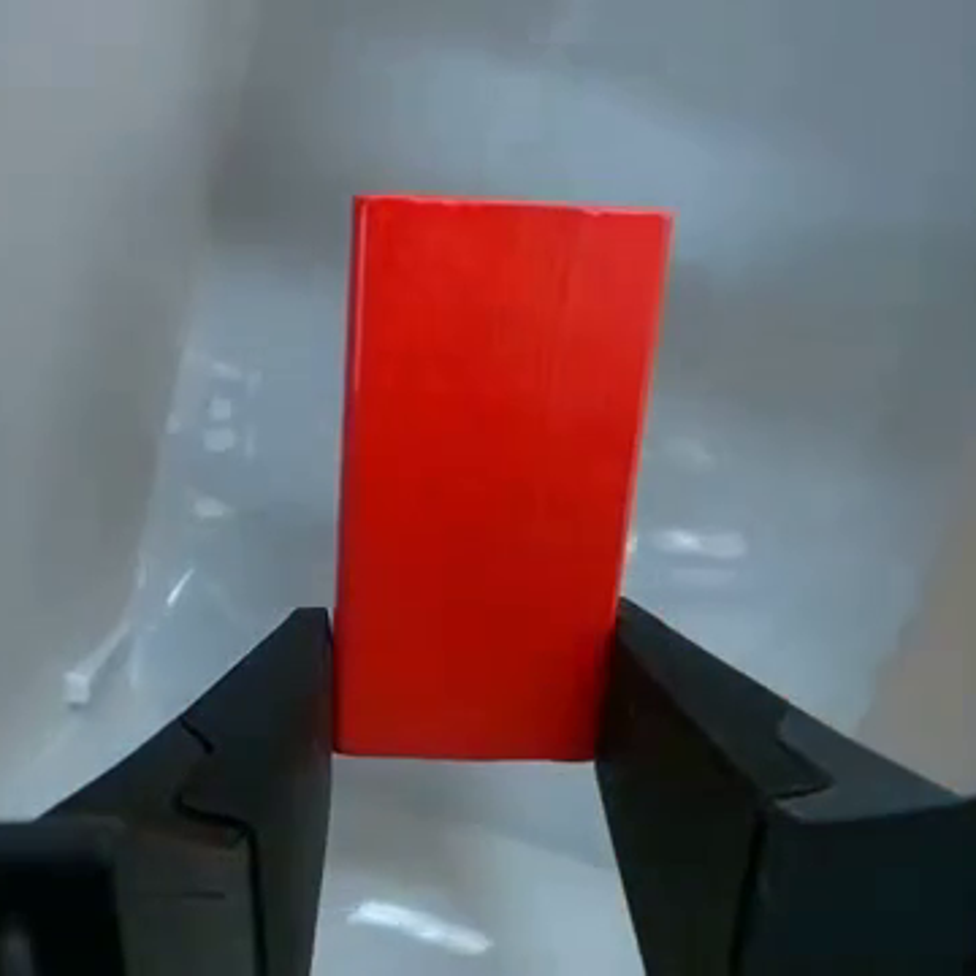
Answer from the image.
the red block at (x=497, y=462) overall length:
0.059 m
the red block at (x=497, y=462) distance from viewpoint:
0.091 m
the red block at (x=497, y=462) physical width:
0.030 m
